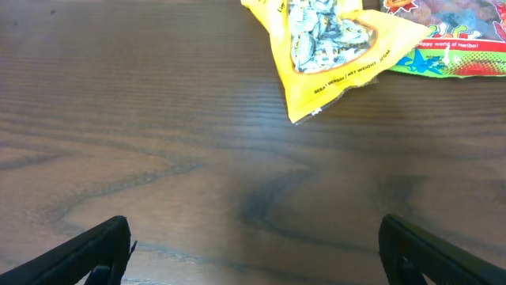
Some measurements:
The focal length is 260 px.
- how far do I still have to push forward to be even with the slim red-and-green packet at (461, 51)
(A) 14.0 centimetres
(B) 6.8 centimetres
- A
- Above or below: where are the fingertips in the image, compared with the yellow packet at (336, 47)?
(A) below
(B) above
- A
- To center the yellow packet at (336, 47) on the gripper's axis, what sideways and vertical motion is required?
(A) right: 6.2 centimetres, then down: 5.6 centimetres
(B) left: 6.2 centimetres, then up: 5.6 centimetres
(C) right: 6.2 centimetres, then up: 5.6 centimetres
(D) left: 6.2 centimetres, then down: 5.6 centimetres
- C
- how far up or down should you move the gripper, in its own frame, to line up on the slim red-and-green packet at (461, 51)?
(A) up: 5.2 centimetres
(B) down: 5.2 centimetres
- A
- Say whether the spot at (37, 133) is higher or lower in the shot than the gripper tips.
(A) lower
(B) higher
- B
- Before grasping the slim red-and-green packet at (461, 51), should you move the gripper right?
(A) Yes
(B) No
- A
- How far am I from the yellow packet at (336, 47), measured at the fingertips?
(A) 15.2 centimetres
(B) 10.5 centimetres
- A
